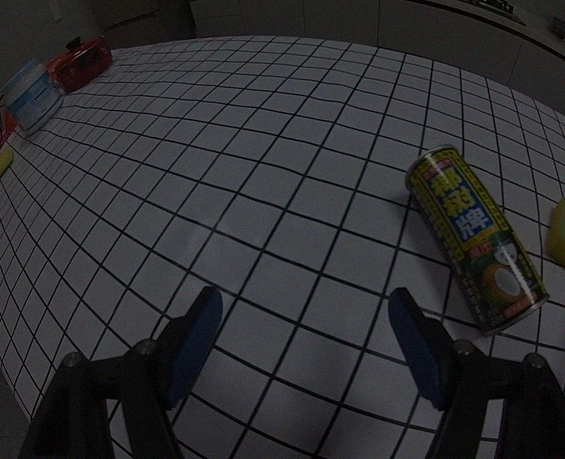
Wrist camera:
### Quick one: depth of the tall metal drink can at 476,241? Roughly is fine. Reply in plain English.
I'd say 146 mm.

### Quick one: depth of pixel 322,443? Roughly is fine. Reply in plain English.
Roughly 132 mm from the viewpoint.

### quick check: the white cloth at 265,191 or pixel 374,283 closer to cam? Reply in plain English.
Pixel 374,283 is the nearer one.

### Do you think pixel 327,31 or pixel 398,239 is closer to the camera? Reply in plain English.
Pixel 398,239.

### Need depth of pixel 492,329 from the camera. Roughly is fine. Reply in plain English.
Somewhere near 131 mm.

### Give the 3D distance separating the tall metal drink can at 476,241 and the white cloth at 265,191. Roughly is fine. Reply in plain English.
Somewhere around 168 mm.

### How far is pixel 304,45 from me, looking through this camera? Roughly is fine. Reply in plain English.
Roughly 384 mm from the viewpoint.

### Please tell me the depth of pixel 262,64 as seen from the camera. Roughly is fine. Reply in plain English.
363 mm.

